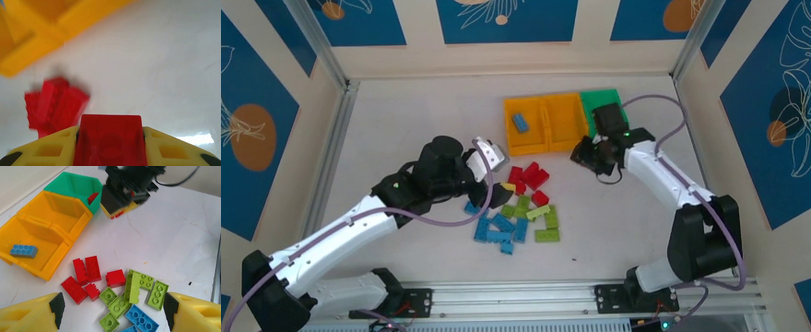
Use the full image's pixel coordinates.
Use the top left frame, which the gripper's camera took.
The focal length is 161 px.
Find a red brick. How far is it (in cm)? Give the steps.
Position in the image: (109, 150)
Edges: (76, 145), (144, 145)
Apparent size = 144 − 76 = 68 px
Real size ≈ 3.0 cm
Depth = focal length × real size / apparent size = 161 × 3.0 / 68 = 7.1 cm
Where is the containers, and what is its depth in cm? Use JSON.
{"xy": [76, 15], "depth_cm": 16.6}
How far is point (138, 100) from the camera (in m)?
0.201
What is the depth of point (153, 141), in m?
0.073
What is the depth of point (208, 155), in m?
0.062
